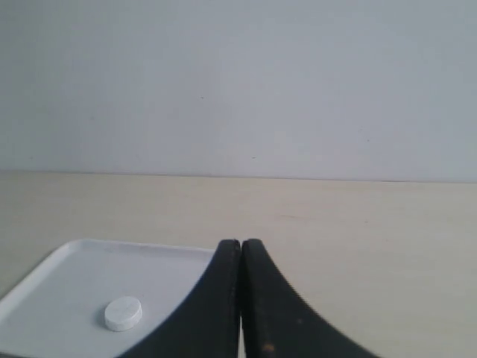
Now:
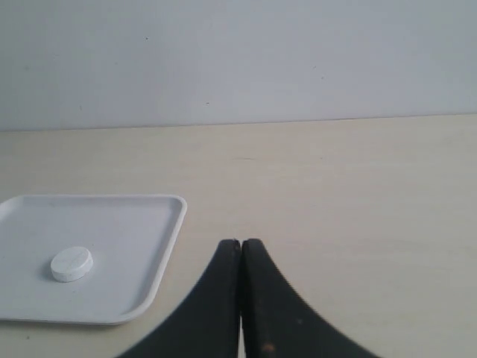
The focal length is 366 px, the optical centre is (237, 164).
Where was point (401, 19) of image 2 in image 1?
[448, 89]
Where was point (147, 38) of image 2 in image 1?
[201, 97]
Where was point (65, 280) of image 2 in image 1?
[117, 330]
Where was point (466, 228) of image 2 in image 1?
out of view
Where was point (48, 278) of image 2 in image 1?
[101, 326]
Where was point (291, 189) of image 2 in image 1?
[334, 253]
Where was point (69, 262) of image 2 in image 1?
[121, 312]
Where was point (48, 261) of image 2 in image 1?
[102, 309]
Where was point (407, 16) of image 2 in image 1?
[454, 86]
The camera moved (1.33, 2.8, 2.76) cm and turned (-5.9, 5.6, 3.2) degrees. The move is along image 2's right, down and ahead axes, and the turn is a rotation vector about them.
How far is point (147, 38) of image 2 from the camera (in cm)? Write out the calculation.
In image 1: (201, 97)
Lens distortion: small
With the camera's turn undone = (201, 97) rotated by (5.9, -5.6, -3.2) degrees = (158, 59)
Shift in y = 59 - 38 = 21 px
Pixels from centre = 59 - 164 = -105 px
Depth = (focal length * move down - pixels from centre * move ahead) / shift = (366 * 2.8 - (-105) * 2.76) / 21 = (1024.8 - (-289.8)) / 21 = 1314.6 / 21 = 62.6 cm
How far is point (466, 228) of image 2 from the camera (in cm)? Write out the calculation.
In image 1: out of view, so can't triangulate
Depth: about 40.6 cm
